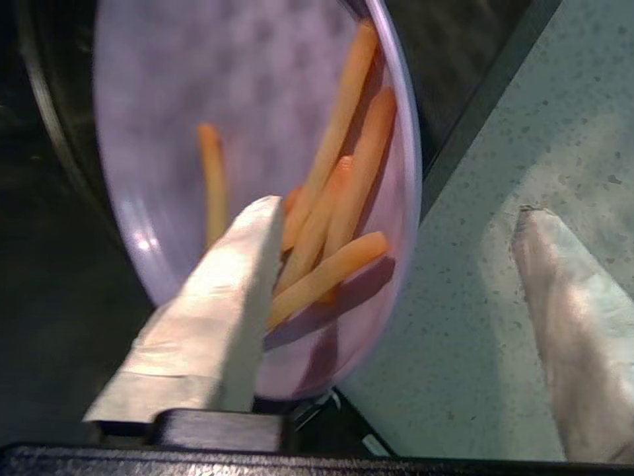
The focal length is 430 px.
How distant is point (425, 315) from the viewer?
0.260 meters

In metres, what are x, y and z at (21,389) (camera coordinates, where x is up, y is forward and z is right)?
(-0.091, 0.271, -0.176)

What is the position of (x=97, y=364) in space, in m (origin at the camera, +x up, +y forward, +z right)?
(-0.081, 0.287, -0.140)

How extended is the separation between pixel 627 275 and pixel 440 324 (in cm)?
10.6

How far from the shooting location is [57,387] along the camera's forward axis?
0.906 ft

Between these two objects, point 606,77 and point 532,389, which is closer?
point 606,77

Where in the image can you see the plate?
[252,98]

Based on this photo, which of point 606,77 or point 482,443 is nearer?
point 606,77

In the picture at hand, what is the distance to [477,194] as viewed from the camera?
8.54 inches

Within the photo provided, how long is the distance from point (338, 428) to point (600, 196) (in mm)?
227

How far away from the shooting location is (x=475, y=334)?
0.241 metres

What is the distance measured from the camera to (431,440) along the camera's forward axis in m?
0.287

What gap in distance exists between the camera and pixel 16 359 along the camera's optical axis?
0.913 ft

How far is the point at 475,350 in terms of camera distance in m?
0.244

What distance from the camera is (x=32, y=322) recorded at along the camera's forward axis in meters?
0.287

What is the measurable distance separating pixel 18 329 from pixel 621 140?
13.81 inches

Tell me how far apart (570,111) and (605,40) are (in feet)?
0.097
